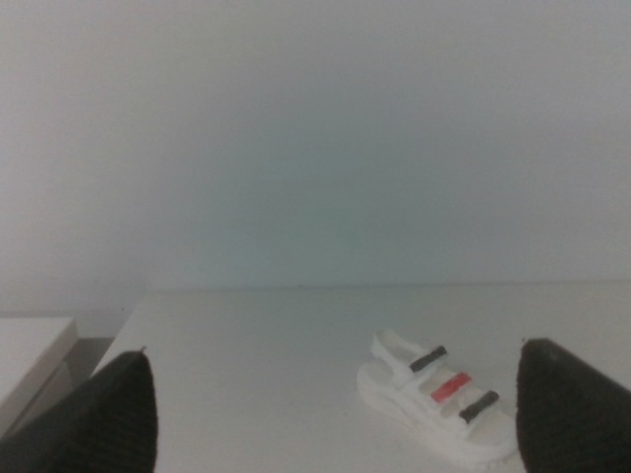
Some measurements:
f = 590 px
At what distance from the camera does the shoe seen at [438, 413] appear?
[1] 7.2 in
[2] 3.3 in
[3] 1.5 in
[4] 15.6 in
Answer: 4
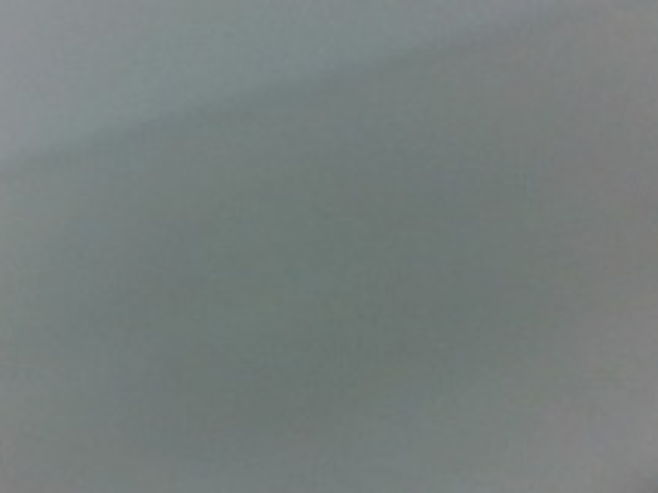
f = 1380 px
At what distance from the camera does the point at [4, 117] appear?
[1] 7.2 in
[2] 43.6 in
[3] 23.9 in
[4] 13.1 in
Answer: 3
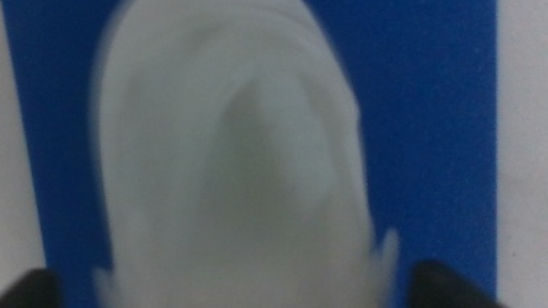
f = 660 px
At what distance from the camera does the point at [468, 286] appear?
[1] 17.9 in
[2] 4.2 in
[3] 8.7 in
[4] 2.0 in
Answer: 2
